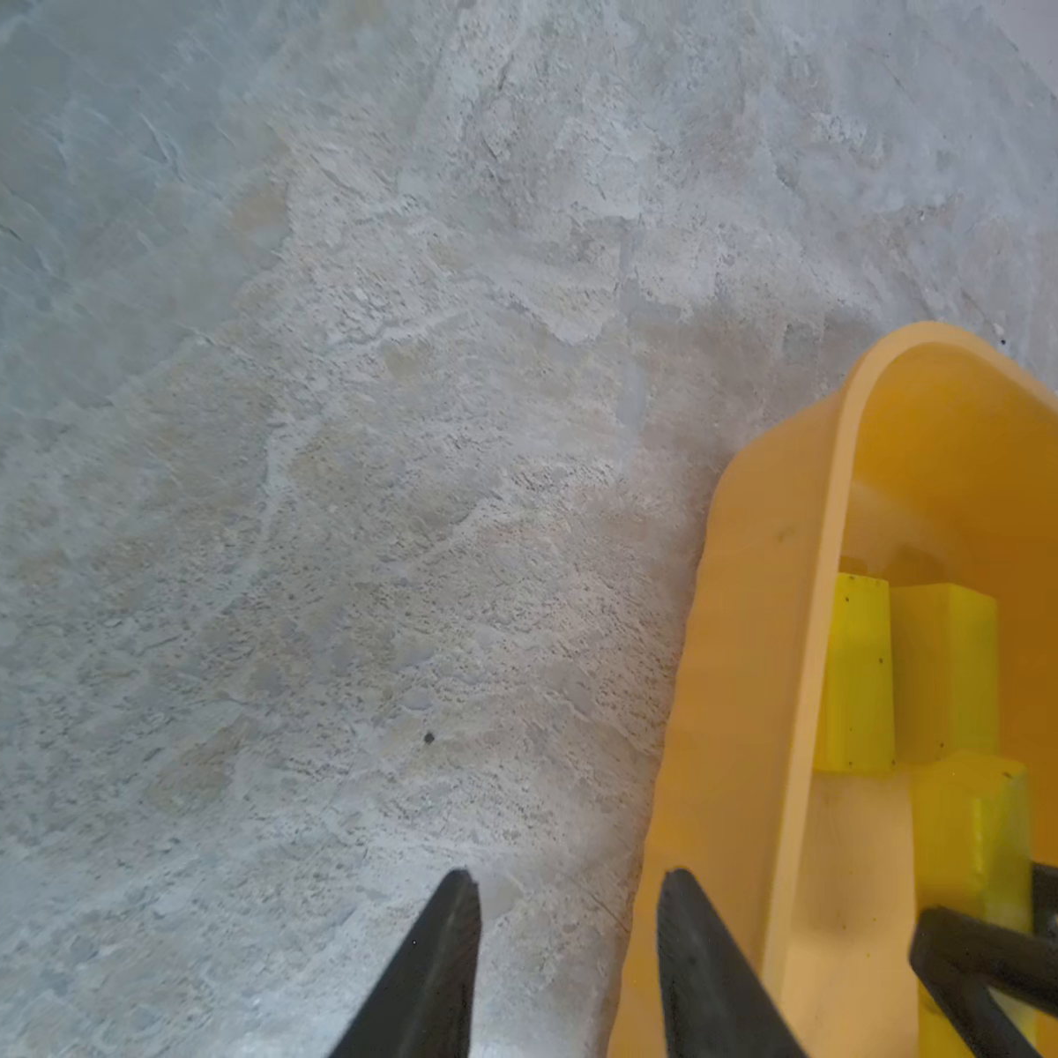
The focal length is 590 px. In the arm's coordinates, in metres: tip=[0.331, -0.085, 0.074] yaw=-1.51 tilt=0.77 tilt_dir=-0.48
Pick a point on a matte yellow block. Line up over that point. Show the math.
Matte yellow block: at (856, 707)
Spot straight below the gripper: (462, 805)
Offset right in the image ≈ 0.121 m
Offset up in the image ≈ 0.020 m
Image right, in the arm's axes = (cos(yaw), sin(yaw)) = (cos(-1.51), sin(-1.51)) = (0.061, -0.998)
Image up, in the arm's axes = (-sin(yaw), cos(yaw)) = (0.998, 0.061)
Move = offset right × image right + offset up × image up = 0.121 × (0.061, -0.998) + 0.020 × (0.998, 0.061) = (0.027, -0.120) m
New position = tip + move = (0.331, -0.085) + (0.027, -0.120) = (0.358, -0.205) m
Distance to move = √(0.027² + (-0.120)²) = 0.123 m
Lined up before the move (within 0.02 m)? 0.123 ≥ 0.02, so no
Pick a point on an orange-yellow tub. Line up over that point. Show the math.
Orange-yellow tub: at (939, 475)
Spot straight below the gripper: (462, 805)
Offset right in the image ≈ 0.169 m
Offset up in the image ≈ 0.096 m
Image right, in the arm's axes = (cos(yaw), sin(yaw)) = (cos(-1.51), sin(-1.51)) = (0.061, -0.998)
Image up, in the arm's axes = (-sin(yaw), cos(yaw)) = (0.998, 0.061)
Move = offset right × image right + offset up × image up = 0.169 × (0.061, -0.998) + 0.096 × (0.998, 0.061) = (0.106, -0.163) m
New position = tip + move = (0.331, -0.085) + (0.106, -0.163) = (0.437, -0.248) m
Distance to move = √(0.106² + (-0.163)²) = 0.194 m
Lined up before the move (within 0.02 m)? 0.194 ≥ 0.02, so no
